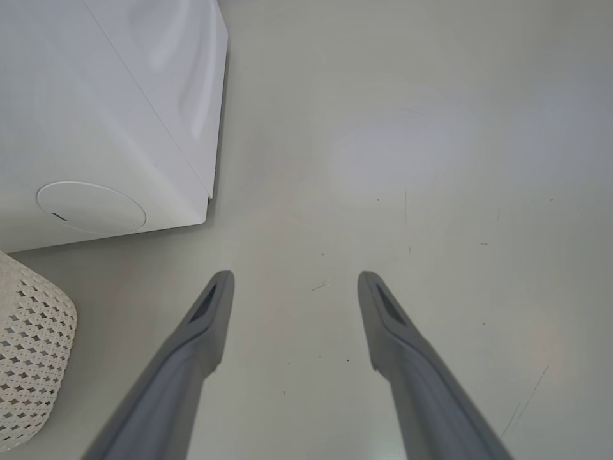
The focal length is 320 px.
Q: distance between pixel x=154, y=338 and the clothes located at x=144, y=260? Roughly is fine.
I can't find the clothes in this picture.
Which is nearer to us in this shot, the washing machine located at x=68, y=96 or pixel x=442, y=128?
the washing machine located at x=68, y=96
